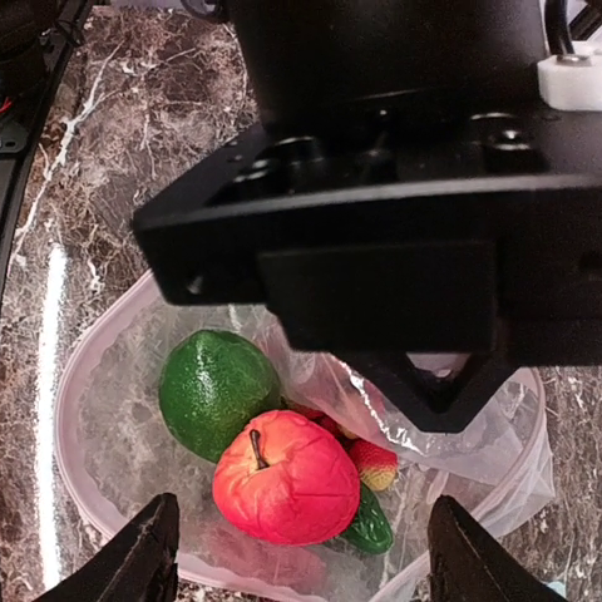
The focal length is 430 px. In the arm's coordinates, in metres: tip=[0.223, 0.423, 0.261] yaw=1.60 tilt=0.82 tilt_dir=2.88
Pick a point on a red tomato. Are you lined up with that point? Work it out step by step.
Red tomato: at (286, 477)
Where the gripper would land if it went straight down: (243, 485)
Error right in the picture ≈ 0.018 m
Error up in the picture ≈ 0.004 m
Picture right, in the arm's axes = (cos(yaw), sin(yaw)) = (cos(1.60), sin(1.60)) = (-0.029, 1.000)
Picture up, in the arm's axes = (-sin(yaw), cos(yaw)) = (-1.000, -0.029)
Move = error right × picture right + error up × picture up = 0.018 × (-0.029, 1.000) + 0.004 × (-1.000, -0.029) = (-0.005, 0.018) m
Goal = tip + move = (0.223, 0.423) + (-0.005, 0.018) = (0.218, 0.441) m
Distance to move = √((-0.005)² + 0.018²) = 0.019 m
Lined up (within 0.02 m)? 0.019 < 0.02, so yes
